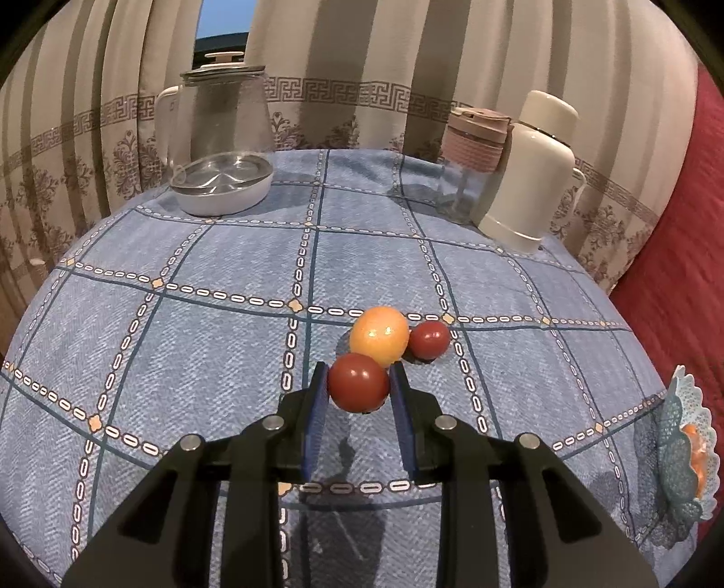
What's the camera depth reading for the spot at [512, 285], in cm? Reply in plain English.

The distance from the camera to the spot at [512, 285] comes out to 28.1 centimeters.

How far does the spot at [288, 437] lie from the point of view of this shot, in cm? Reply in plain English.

By my estimate, the spot at [288, 437] is 7.6 centimeters from the camera.

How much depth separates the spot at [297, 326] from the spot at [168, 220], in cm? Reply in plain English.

The spot at [168, 220] is farther from the camera than the spot at [297, 326] by 7.4 centimeters.

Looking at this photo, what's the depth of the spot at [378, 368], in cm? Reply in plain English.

By my estimate, the spot at [378, 368] is 11.7 centimeters from the camera.

